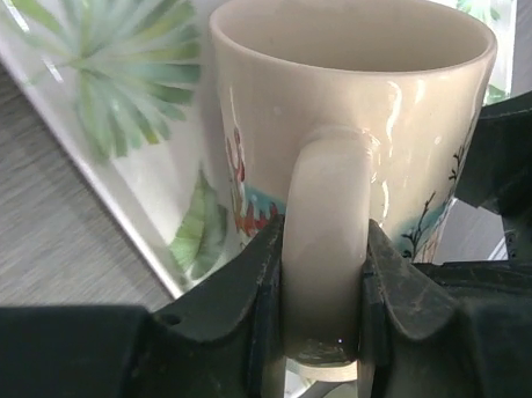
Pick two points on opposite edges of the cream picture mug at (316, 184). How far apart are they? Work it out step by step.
Real size ≈ 7.3 cm
Edges: (233, 195), (460, 166)
Apparent size = √((460 - 233)² + (195 - 166)²) = 229 px
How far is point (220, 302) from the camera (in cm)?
8.0
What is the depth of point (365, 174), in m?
0.117
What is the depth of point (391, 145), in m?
0.135
